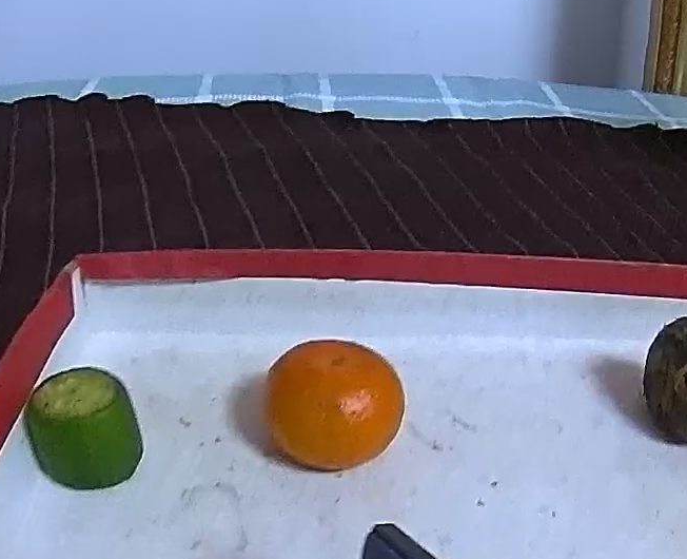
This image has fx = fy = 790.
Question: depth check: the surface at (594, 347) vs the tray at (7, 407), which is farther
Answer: The surface at (594, 347)

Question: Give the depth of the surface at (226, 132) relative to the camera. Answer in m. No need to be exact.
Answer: 0.48 m

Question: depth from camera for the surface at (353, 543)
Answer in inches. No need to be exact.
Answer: 9 in

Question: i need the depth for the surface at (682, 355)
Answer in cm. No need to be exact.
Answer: 25 cm

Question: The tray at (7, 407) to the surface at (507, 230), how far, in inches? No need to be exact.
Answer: 10 in

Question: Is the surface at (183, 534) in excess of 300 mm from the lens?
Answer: No

